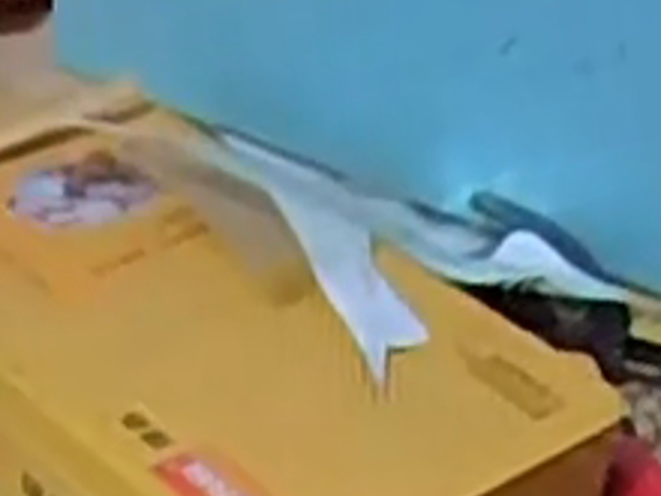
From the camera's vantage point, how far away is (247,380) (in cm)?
37.2

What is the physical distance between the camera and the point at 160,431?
35.3 centimetres

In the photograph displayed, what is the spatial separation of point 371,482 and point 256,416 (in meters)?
0.029

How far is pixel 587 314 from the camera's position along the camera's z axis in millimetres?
438

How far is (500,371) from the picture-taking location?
0.387 m

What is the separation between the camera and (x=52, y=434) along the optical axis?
35.9 cm

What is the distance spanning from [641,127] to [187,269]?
0.463ft

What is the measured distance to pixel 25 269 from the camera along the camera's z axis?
0.402 metres

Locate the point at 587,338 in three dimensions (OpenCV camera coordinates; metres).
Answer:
(0.062, 0.022, 0.437)

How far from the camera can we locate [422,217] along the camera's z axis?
0.500 meters

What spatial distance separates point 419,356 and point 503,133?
11.2 centimetres

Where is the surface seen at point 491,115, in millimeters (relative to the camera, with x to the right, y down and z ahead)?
(42, -35, 478)

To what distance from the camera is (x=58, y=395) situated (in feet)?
1.177

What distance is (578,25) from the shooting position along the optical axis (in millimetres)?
468

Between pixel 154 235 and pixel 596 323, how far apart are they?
0.362 feet

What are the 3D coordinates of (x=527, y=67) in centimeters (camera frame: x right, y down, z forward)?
(5.1, -4.7, 47.3)
